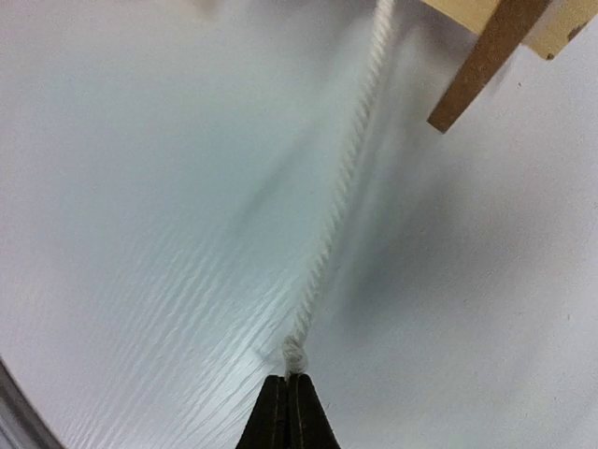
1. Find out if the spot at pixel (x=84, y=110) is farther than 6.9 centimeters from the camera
Yes
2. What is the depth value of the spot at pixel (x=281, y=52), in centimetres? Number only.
13.3
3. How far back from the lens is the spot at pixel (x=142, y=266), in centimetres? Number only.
13.3
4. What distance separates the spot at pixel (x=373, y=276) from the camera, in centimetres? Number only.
11.9
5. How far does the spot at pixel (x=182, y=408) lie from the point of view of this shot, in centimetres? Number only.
12.5
